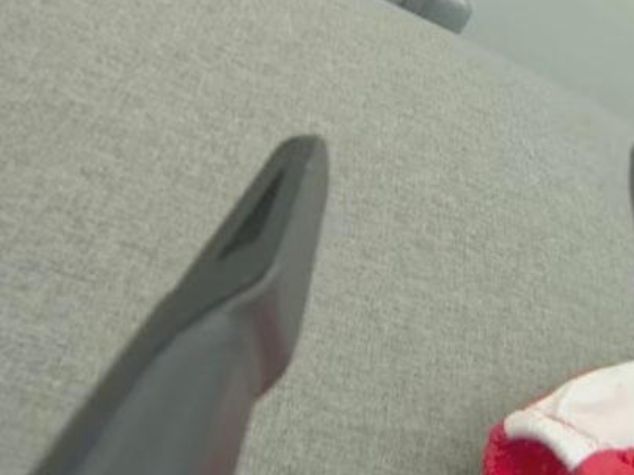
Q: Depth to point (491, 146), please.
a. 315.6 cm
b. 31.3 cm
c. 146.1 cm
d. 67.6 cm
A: b
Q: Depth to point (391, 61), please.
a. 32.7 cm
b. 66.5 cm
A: a
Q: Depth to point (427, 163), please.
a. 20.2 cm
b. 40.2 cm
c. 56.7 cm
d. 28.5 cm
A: d
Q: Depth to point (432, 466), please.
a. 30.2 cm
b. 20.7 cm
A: b
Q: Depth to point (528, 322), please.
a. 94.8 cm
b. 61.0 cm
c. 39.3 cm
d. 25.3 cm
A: d
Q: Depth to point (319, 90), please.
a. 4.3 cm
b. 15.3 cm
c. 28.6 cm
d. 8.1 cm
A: c
